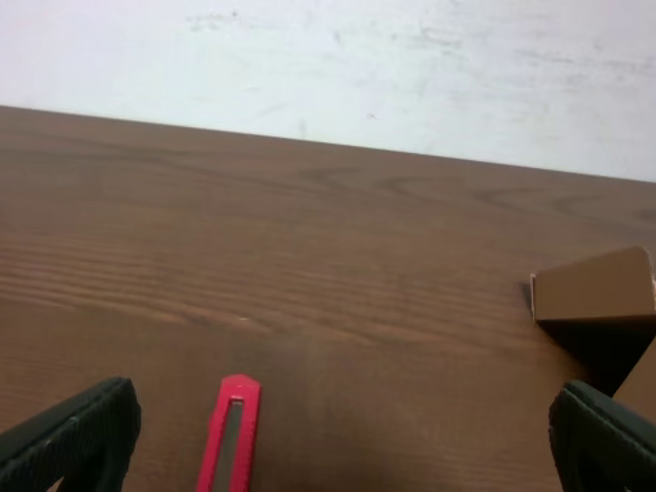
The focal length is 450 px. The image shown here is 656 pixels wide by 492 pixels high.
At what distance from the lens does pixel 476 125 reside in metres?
0.55

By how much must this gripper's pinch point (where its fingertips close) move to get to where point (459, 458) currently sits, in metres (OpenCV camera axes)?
(0.073, 0.087, 0.153)

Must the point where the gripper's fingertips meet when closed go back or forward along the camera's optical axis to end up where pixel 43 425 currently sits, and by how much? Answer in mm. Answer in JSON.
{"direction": "back", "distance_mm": 23}

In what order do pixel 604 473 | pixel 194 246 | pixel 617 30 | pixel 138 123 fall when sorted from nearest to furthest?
pixel 604 473 < pixel 194 246 < pixel 617 30 < pixel 138 123

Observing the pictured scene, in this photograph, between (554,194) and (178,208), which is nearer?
(178,208)

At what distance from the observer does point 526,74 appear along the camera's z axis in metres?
0.51

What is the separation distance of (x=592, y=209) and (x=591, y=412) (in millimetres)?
507

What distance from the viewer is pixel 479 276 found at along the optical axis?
388 mm

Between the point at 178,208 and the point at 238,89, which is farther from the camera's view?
the point at 238,89

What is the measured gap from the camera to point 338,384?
0.929 feet

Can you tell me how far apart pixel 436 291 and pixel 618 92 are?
370 millimetres

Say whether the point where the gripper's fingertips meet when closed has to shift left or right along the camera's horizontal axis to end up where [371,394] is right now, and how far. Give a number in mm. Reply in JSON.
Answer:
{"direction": "right", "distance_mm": 25}

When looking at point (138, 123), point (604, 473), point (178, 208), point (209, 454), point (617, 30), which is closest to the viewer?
point (604, 473)

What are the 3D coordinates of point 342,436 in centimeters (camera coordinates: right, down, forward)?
(0.8, 11.0, 25.4)

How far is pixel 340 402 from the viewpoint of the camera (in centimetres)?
27.3

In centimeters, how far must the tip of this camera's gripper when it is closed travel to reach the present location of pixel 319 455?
17.0

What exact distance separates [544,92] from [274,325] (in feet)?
1.42

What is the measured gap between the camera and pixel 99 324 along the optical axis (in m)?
0.31

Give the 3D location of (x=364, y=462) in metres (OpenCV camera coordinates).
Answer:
(0.020, 0.119, 0.243)

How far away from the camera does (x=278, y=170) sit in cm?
52.0

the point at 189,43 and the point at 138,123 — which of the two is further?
the point at 138,123

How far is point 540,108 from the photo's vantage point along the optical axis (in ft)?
1.75

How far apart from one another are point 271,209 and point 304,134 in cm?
17.4

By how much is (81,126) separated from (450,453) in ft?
1.87

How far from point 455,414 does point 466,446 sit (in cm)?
2.1

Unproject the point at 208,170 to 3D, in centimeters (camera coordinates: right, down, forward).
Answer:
(-13.4, -8.6, 50.5)

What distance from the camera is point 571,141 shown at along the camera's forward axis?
21.79 inches
